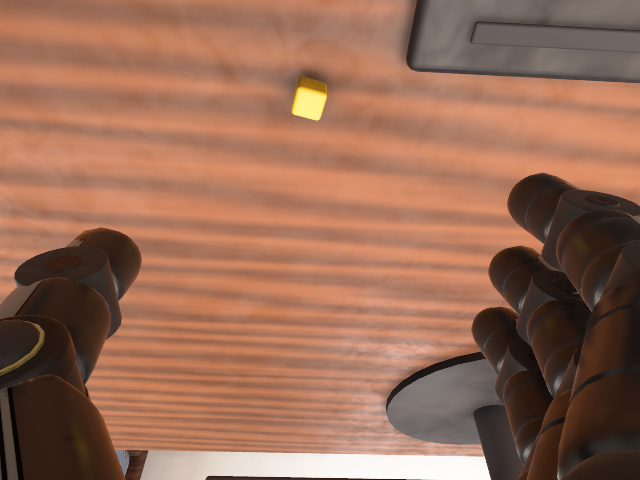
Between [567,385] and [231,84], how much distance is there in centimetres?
27.6

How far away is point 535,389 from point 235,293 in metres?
0.38

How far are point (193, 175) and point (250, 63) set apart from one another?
0.11m

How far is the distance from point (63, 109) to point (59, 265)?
0.24m

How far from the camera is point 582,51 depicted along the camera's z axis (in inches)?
10.15

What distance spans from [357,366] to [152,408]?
0.38 m

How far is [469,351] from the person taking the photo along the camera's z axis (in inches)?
21.79

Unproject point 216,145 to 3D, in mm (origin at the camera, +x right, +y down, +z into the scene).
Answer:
(-86, -79, 327)

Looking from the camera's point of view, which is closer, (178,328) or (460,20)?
(460,20)

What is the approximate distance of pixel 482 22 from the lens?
241 mm

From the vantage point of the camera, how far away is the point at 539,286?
0.428 ft

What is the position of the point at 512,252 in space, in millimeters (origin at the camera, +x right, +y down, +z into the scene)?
(75, 5, 154)

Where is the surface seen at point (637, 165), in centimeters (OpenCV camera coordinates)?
(27.4, -6.4, 34.0)

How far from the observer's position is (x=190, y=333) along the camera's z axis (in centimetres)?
52.3

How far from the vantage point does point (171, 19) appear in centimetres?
26.2

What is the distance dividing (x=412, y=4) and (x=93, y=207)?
32.3cm

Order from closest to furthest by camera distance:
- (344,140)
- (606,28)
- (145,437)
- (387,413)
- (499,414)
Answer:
(606,28) → (344,140) → (499,414) → (387,413) → (145,437)

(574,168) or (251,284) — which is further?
(251,284)

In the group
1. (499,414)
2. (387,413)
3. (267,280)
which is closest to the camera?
(267,280)

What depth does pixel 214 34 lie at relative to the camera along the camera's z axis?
0.27 m

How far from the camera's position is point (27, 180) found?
0.35 meters

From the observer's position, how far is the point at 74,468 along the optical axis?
68 millimetres

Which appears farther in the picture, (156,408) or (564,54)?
(156,408)
